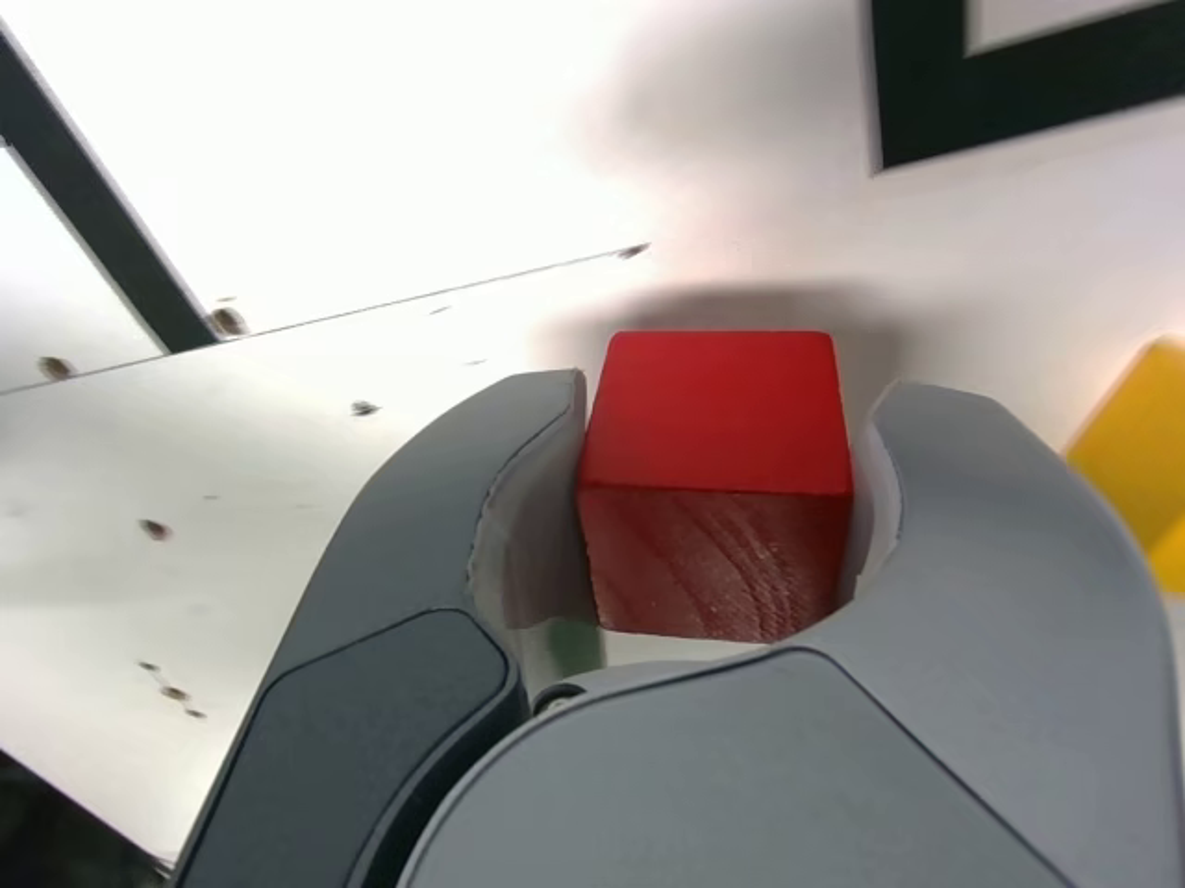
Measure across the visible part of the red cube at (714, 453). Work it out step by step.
Actual size ≈ 5.5 cm
Endpoints: (714, 332), (714, 637)
Apparent size = 637 - 332 = 305 px
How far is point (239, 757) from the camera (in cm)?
6.5
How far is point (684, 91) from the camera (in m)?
0.14
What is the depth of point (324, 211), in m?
0.17
